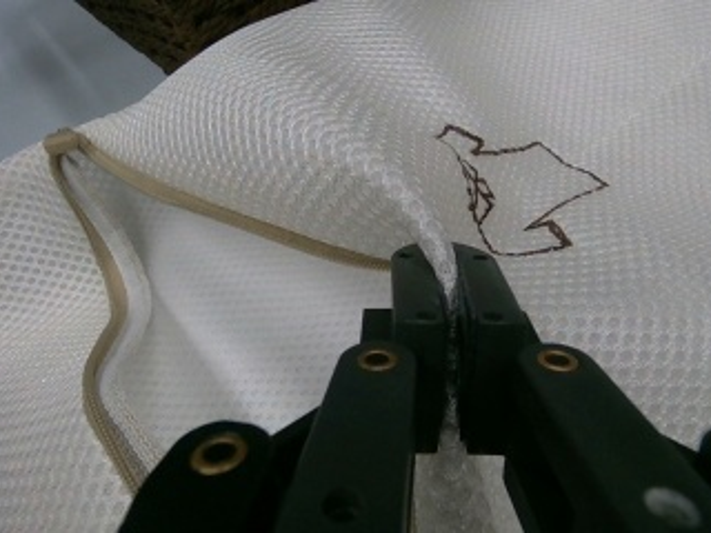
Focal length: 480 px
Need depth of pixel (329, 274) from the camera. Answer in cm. It's roughly 14.7 centimetres from the lens.
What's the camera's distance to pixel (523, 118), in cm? Close to 19.8 centimetres.
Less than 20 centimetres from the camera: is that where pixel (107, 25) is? no
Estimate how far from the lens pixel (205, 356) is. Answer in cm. It's 16.2 centimetres away.
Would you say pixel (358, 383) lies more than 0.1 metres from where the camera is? no
